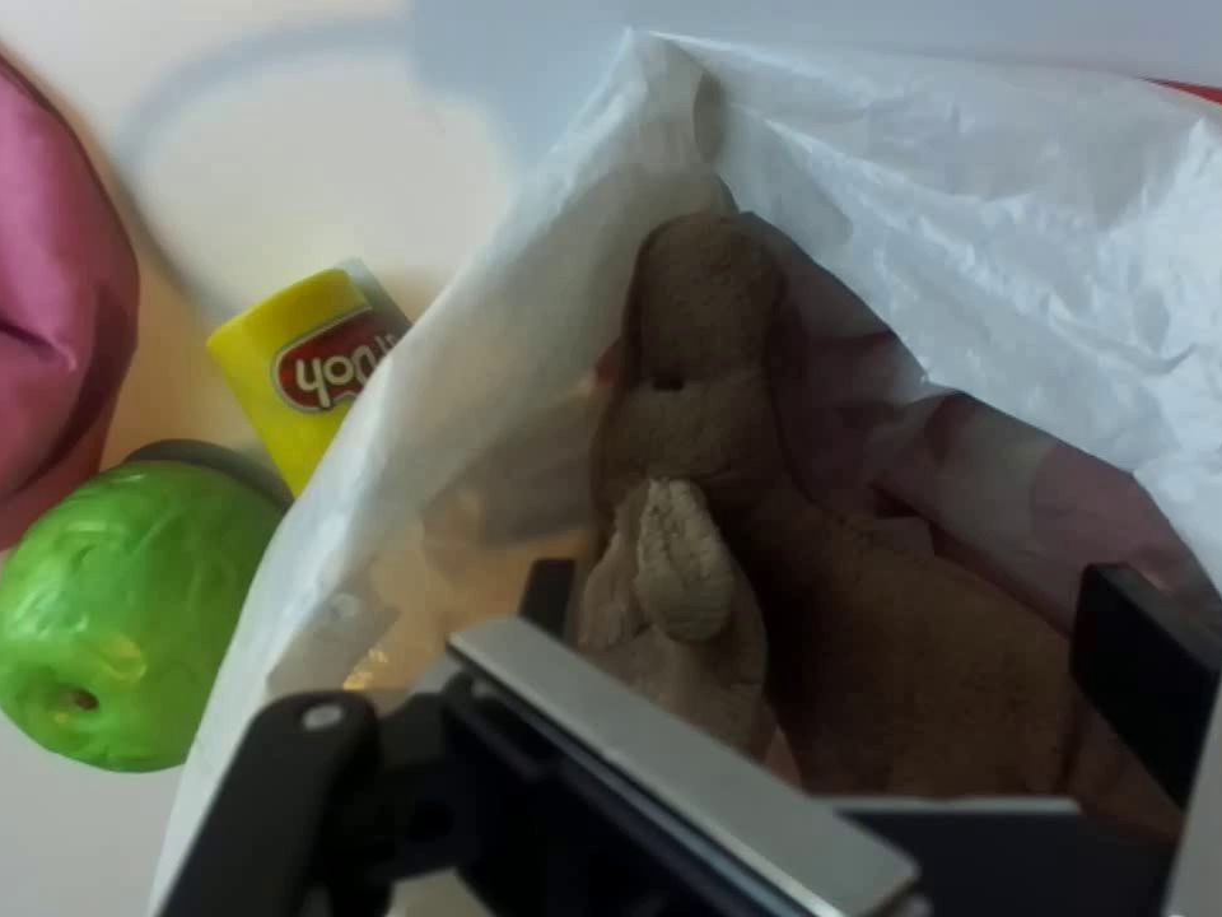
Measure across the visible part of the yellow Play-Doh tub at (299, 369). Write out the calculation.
Actual span ≈ 4.5 cm
Edge pixels: (246, 416), (407, 321)
Span in the image = √((407 − 246)² + (416 − 321)²) = 187 px
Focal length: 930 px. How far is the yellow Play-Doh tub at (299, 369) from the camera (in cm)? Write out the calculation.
Depth = focal length × actual span / span in the image = 930 × 4.5 / 187 = 22.4 cm
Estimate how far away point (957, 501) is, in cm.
22.3
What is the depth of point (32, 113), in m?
0.231
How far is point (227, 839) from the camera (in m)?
0.082
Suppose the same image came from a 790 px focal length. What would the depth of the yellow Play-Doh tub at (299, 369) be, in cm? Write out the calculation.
Depth = focal length × actual span / span in the image = 790 × 4.5 / 187 = 19.0 cm
